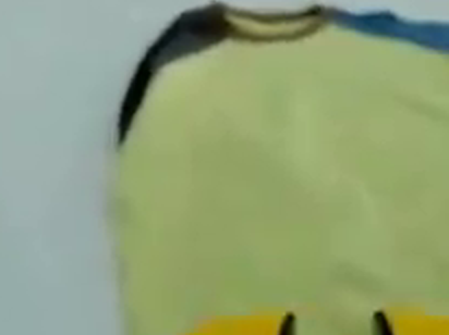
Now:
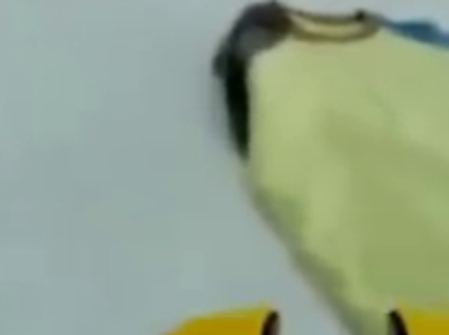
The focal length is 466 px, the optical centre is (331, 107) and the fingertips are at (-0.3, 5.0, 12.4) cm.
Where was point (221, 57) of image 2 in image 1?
[147, 67]
